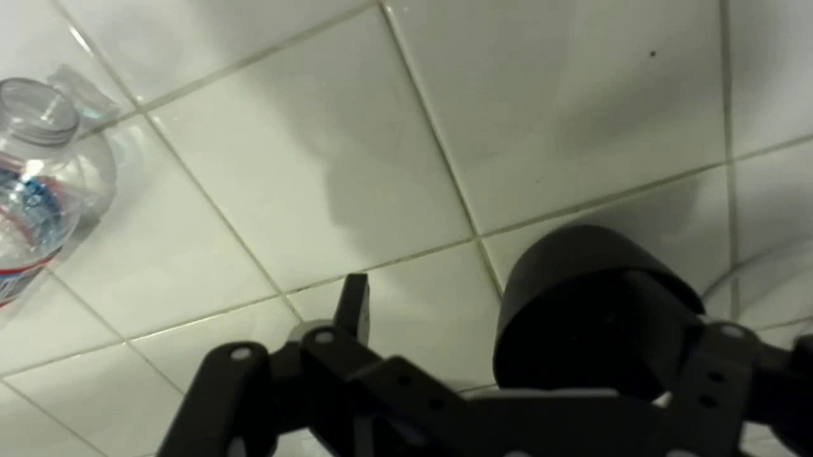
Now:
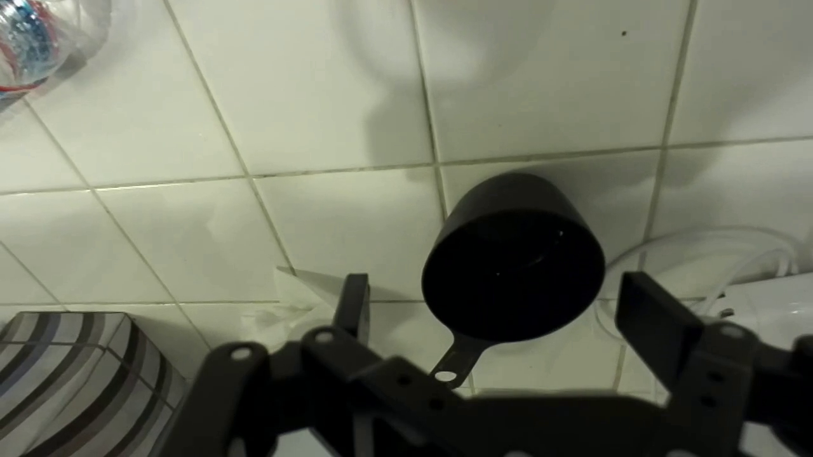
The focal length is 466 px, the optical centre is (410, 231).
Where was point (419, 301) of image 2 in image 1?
[491, 385]
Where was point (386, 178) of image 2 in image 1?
[426, 264]
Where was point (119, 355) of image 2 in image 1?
out of view
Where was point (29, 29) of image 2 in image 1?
[40, 201]
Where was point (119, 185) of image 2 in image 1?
[152, 332]
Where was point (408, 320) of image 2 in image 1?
hidden
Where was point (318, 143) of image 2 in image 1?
[347, 244]
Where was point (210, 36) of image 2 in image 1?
[216, 164]
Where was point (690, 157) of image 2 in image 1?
[762, 164]
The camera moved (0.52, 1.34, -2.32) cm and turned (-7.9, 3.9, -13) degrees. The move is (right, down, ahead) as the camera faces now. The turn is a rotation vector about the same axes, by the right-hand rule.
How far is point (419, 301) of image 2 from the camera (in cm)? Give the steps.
Match in image 1: (491, 385)
Lens distortion: small
With the camera's turn undone = (491, 385) rotated by (7.9, -3.9, 13) degrees = (429, 326)
Parallax in y = 326 - 301 = 25 px
Pixels from centre = 326 - 231 = 95 px
Depth = (focal length * move down - pixels from centre * move ahead) / parallax = (466 * 1.34 - 95 * (-2.32)) / 25 = (624.44 - (-220.4)) / 25 = 844.84 / 25 = 33.8 cm
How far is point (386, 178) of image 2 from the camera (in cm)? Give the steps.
Match in image 1: (426, 264)
Lens distortion: small
With the camera's turn undone = (426, 264) rotated by (7.9, -3.9, 13) degrees = (394, 199)
Parallax in y = 199 - 178 = 21 px
Pixels from centre = 199 - 231 = -32 px
Depth = (focal length * move down - pixels from centre * move ahead) / parallax = (466 * 1.34 - (-32) * (-2.32)) / 21 = (624.44 - 74.24) / 21 = 550.2 / 21 = 26.2 cm
